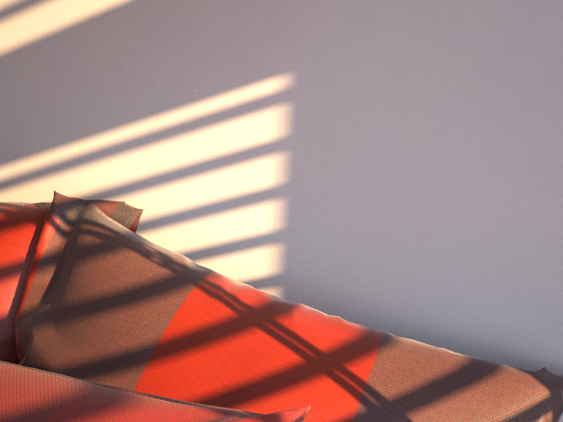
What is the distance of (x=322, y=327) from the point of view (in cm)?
108

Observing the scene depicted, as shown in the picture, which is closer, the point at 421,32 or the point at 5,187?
the point at 421,32

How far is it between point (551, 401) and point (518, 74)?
1.37 feet

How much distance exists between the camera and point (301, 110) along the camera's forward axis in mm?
1249

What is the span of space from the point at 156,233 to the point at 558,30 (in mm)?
698

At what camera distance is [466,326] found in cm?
120

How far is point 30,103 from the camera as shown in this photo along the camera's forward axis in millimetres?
1473

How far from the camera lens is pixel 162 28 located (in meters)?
1.33

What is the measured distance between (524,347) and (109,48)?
0.78 metres

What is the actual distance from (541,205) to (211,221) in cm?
51

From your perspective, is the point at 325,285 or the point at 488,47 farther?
the point at 325,285

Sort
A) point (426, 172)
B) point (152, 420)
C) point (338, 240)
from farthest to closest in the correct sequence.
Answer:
1. point (338, 240)
2. point (426, 172)
3. point (152, 420)

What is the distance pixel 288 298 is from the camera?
4.33 feet

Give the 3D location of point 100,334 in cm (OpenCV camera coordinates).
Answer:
(-23, 15, 107)

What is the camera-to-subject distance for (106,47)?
1.38 metres

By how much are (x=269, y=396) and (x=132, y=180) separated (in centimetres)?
55

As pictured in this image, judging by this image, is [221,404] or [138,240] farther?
[138,240]

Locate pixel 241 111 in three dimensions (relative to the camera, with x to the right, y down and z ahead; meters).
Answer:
(-0.06, -0.15, 1.30)

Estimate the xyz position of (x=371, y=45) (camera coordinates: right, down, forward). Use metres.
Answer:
(0.12, -0.23, 1.18)

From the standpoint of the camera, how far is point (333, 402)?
0.99m

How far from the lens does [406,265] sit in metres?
1.22

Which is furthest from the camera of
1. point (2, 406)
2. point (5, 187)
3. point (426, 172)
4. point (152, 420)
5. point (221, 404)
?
point (5, 187)

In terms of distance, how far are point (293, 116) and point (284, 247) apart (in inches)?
7.8
